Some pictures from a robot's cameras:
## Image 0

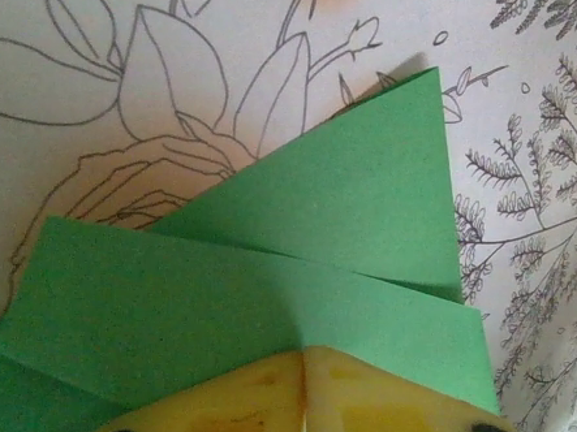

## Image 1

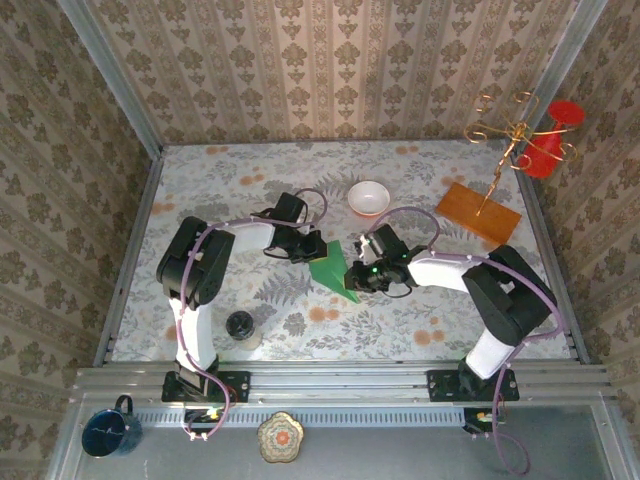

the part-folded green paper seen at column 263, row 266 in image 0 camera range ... 8.1cm
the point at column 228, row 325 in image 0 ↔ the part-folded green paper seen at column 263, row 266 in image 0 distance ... 1.1cm
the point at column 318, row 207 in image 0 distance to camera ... 8.5cm
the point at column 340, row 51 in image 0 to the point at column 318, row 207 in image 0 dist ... 2.6cm
